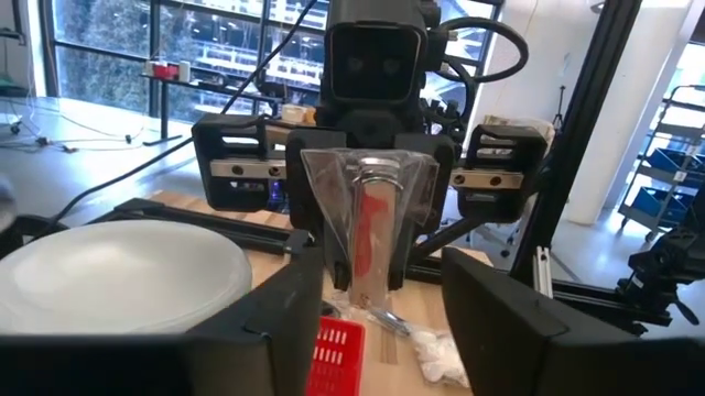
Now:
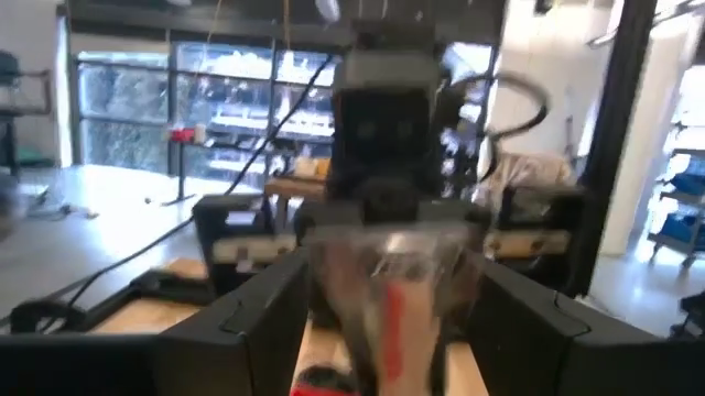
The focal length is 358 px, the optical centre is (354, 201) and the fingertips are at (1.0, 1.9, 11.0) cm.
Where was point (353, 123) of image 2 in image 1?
[342, 56]
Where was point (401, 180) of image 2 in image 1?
[383, 113]
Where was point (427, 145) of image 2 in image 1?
[410, 83]
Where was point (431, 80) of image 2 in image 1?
[419, 19]
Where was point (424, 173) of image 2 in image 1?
[405, 110]
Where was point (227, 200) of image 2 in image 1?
[224, 120]
